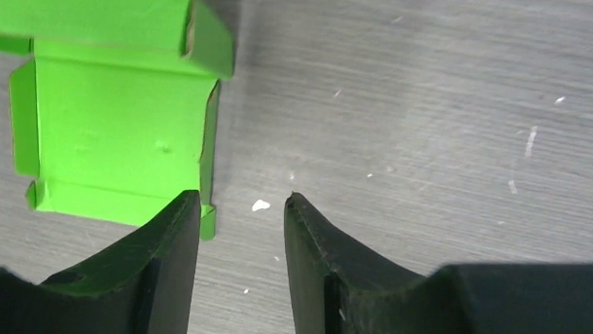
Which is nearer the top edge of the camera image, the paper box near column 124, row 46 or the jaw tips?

the paper box near column 124, row 46

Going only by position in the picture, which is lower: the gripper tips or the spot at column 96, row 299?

the spot at column 96, row 299

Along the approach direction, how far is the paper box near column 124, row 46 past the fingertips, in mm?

~50mm

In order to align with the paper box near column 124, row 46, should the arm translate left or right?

left

